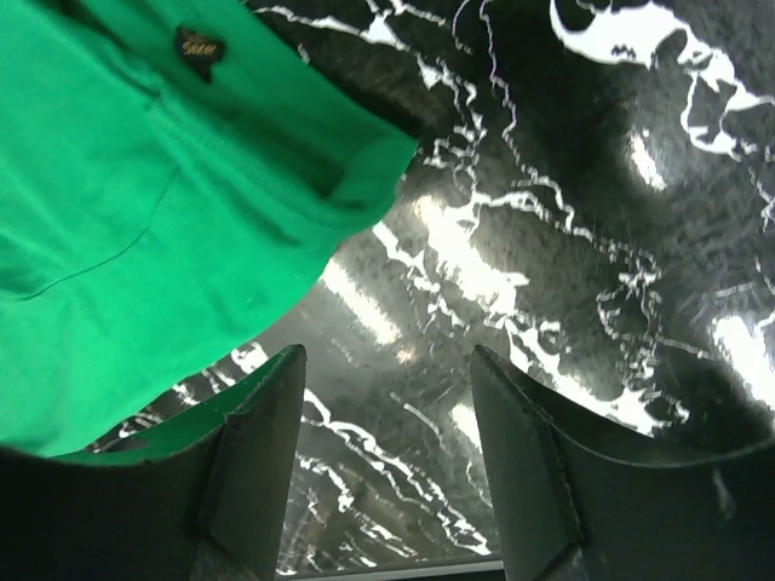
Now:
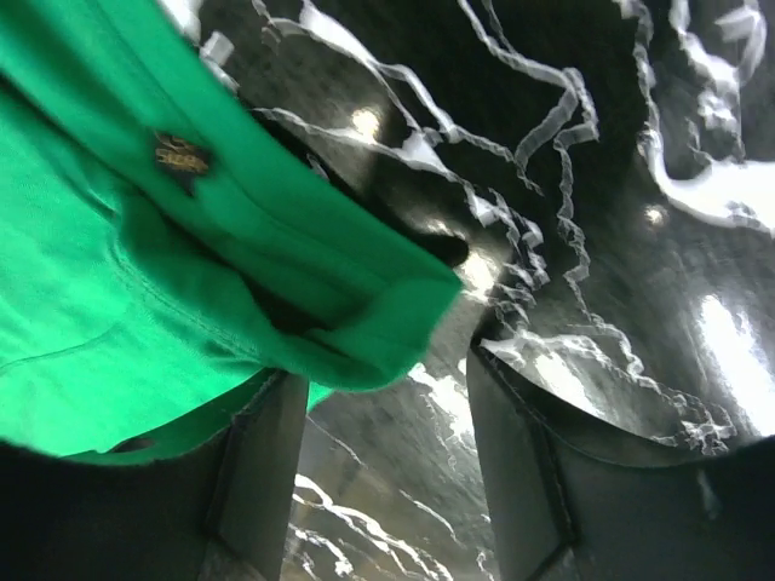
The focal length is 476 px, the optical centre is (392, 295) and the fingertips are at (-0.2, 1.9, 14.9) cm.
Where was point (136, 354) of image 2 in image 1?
[161, 258]
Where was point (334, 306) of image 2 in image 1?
[320, 177]
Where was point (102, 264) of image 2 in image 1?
[136, 161]
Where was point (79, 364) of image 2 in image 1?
[112, 278]
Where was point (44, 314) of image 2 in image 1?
[85, 225]
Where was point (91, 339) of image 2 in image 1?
[124, 248]
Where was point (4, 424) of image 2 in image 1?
[46, 356]
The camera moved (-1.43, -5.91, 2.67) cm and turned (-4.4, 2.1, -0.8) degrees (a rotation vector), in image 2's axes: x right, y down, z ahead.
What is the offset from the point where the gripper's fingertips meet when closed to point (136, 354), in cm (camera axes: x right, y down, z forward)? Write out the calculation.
In image 1: (161, 258)
Lens distortion: small
Corrected for the turn = (161, 258) rotated by (4.4, -2.1, 0.8) degrees = (138, 216)
Shift in y = 216 - 354 = -138 px
Pixels from centre = 216 - 295 = -79 px
Depth = (focal length * move down - pixels from centre * move ahead) / shift = (476 * (-5.91) - (-79) * 2.67) / (-138) = (-2813.16 - (-210.93)) / (-138) = -2602.23 / (-138) = 18.9 cm
Right of the camera = (x - centre x) * depth / focal length = (136 - 392) * 18.9 / 476 = -10.2 cm
Down from the camera = (y - centre y) * depth / focal length = (354 - 295) * 18.9 / 476 = 2.3 cm
Offset = (right, down, depth) - fingertips = (-10.2, 2.3, 18.9) - (-0.2, 1.9, 14.9) = (-10.0, 0.4, 4.0) cm
Between the fingers? no
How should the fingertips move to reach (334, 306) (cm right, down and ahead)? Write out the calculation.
In image 1: (320, 177)
Lens distortion: small
Corrected for the turn = (320, 177) rotated by (4.4, -2.1, 0.8) degrees = (302, 135)
Shift in y = 135 - 306 = -171 px
Pixels from centre = 135 - 295 = -160 px
Depth = (focal length * move down - pixels from centre * move ahead) / shift = (476 * (-5.91) - (-160) * 2.67) / (-171) = (-2813.16 - (-427.2)) / (-171) = -2385.96 / (-171) = 14.0 cm
Right of the camera = (x - centre x) * depth / focal length = (334 - 392) * 14.0 / 476 = -1.7 cm
Down from the camera = (y - centre y) * depth / focal length = (306 - 295) * 14.0 / 476 = 0.3 cm
Offset = (right, down, depth) - fingertips = (-1.7, 0.3, 14.0) - (-0.2, 1.9, 14.9) = (-1.5, -1.6, -0.9) cm
Between the fingers? no
